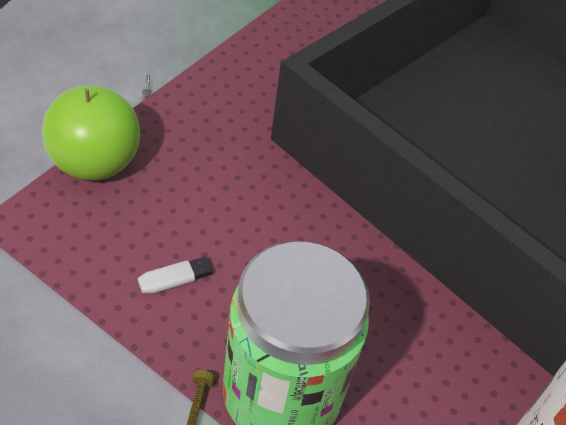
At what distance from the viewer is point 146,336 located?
50.2 centimetres

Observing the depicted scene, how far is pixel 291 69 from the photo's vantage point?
0.550 meters

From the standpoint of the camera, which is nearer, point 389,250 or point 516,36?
point 389,250

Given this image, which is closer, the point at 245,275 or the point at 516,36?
the point at 245,275

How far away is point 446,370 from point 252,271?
0.167 m

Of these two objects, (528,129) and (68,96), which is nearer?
(68,96)

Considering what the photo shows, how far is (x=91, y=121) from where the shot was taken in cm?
52.9

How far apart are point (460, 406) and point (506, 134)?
0.765 feet

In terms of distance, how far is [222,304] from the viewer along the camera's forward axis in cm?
52.1

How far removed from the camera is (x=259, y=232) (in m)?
0.559

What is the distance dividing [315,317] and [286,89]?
0.709 feet

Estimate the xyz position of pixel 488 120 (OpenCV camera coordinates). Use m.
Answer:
(0.158, -0.071, 0.644)

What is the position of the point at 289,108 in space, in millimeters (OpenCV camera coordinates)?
(4, -71, 575)

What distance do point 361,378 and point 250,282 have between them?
0.132 m

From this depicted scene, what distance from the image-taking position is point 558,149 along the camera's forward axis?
0.632 metres

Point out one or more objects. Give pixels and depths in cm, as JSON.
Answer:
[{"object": "plug", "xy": [174, 275], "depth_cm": 52.2}, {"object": "bolt", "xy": [146, 88], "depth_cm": 62.1}]

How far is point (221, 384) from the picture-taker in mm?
488

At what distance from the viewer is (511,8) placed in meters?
0.705
